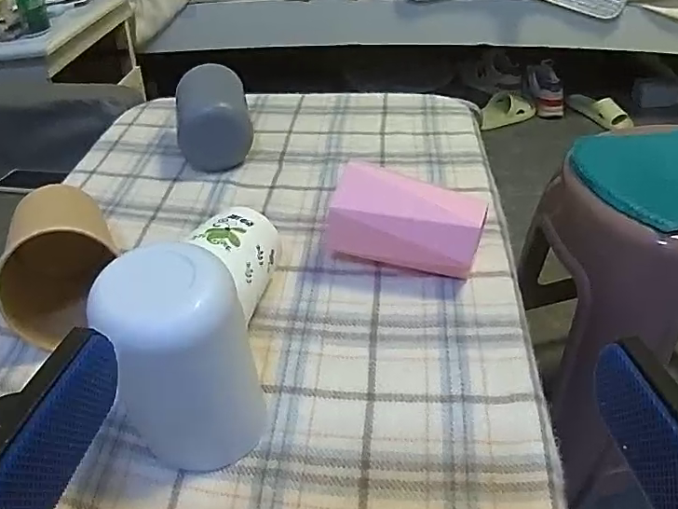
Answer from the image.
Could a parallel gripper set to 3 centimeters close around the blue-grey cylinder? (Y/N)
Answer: N.
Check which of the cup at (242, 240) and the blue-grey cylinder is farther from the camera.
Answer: blue-grey cylinder
